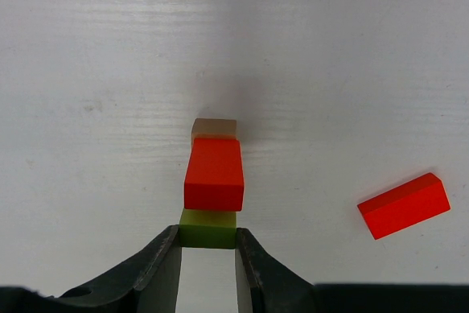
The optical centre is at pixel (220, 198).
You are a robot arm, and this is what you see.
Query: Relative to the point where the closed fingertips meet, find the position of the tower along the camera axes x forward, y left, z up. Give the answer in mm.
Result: (-18, -3, 27)
